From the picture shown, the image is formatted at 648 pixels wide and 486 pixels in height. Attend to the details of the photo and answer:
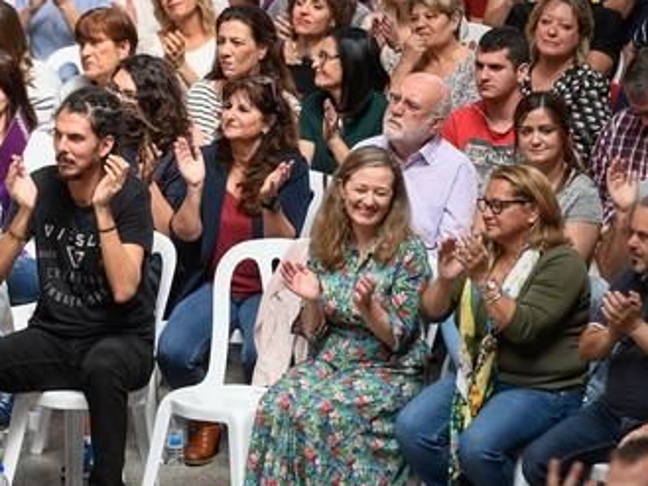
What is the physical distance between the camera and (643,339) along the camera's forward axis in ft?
43.3

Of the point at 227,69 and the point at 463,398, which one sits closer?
the point at 463,398

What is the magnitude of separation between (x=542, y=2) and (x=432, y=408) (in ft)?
10.9

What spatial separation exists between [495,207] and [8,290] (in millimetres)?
3053

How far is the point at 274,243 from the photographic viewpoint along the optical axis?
50.8 ft

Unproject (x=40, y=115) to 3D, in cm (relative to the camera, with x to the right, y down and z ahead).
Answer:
(-115, -52, 1744)

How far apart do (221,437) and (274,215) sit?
949 millimetres

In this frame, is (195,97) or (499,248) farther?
(195,97)

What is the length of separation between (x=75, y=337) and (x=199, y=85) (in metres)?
2.87

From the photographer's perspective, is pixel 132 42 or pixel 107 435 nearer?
pixel 107 435

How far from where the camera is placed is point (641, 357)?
13.4 m

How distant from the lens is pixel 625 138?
1616 centimetres

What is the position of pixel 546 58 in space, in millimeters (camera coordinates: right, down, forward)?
(878, -730, 16915)

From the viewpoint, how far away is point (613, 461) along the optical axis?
8948mm

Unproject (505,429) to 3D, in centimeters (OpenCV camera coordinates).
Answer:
(57, 59, 1360)

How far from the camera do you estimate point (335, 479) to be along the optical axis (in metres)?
14.1

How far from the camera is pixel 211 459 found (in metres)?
15.8

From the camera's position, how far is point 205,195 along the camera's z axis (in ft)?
52.0

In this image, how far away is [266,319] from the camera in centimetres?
1486

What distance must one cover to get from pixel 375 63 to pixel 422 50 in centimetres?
20

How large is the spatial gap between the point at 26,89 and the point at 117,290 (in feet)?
9.52
